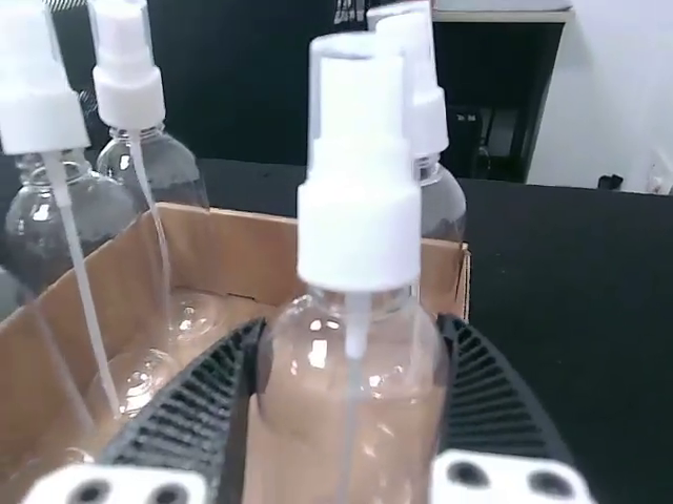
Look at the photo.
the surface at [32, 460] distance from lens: 19.8 centimetres
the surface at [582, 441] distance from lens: 19.1 centimetres
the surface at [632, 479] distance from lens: 17.9 centimetres
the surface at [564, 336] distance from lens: 23.7 centimetres
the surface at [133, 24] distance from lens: 17.2 centimetres
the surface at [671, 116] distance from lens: 121.8 centimetres
